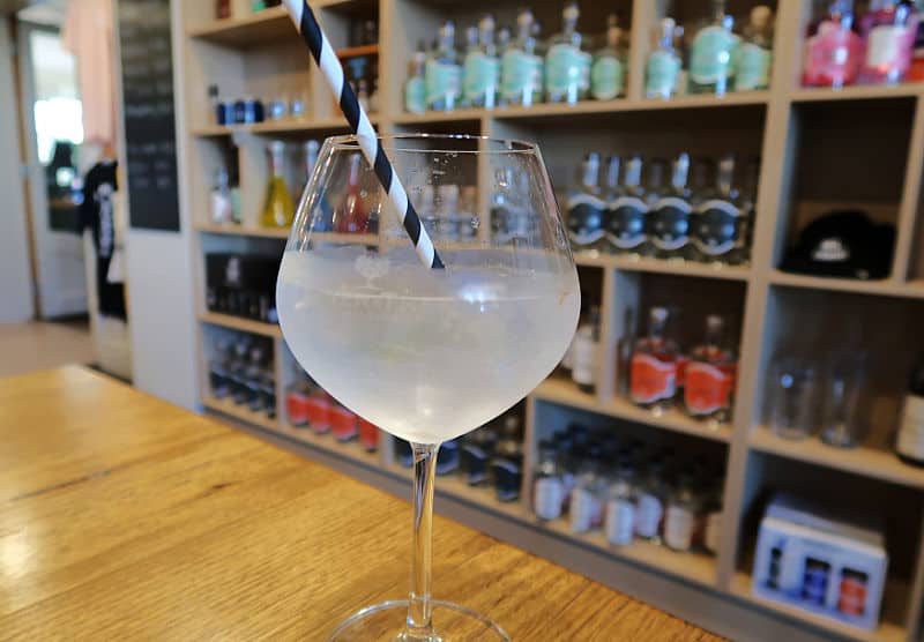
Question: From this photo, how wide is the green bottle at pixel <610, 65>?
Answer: 0.06 meters

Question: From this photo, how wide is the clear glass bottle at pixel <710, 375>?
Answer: 0.10 meters

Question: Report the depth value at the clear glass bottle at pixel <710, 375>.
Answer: 1.67 meters

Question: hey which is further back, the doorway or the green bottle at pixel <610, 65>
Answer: The doorway

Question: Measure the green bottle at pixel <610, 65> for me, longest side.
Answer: 0.17 meters

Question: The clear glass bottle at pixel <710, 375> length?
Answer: 0.21 meters

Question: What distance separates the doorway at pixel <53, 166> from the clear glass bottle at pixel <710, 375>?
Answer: 4.29 meters

